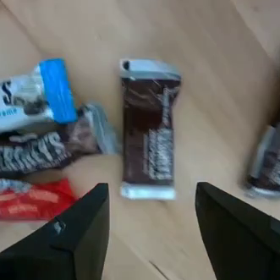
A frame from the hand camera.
the dark brown bar seen at (150, 140) distance from fingertips ... 2 inches.
lateral correction for the red bar seen at (2, 196) ... Left 3 inches.
